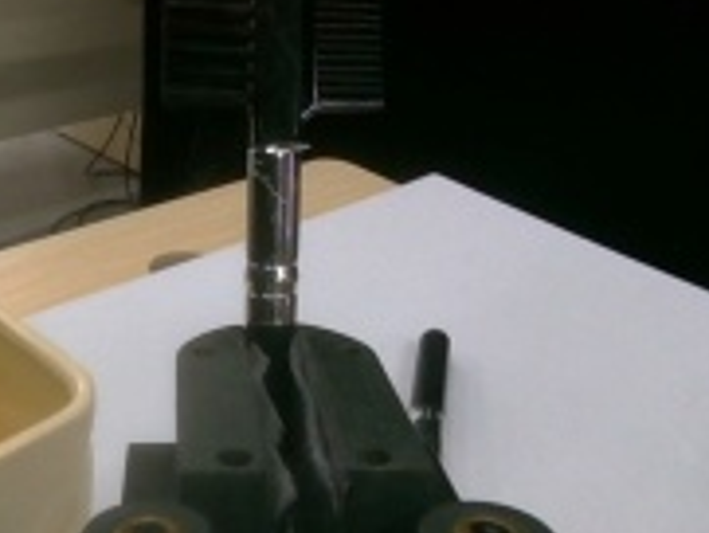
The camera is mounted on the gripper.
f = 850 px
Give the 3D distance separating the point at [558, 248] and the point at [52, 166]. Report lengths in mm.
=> 1572 millimeters.
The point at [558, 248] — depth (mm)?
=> 627 millimeters.
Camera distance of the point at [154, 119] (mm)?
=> 1475 millimeters.
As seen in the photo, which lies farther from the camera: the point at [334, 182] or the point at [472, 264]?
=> The point at [334, 182].
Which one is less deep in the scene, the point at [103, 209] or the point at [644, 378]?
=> The point at [644, 378].
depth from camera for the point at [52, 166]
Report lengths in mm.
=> 1935 millimeters.
